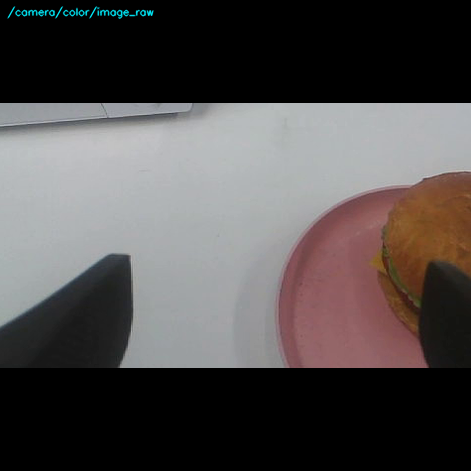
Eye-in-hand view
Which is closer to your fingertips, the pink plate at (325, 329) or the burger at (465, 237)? When the pink plate at (325, 329) and the burger at (465, 237) are compared by distance to the fingertips, the closer is the burger.
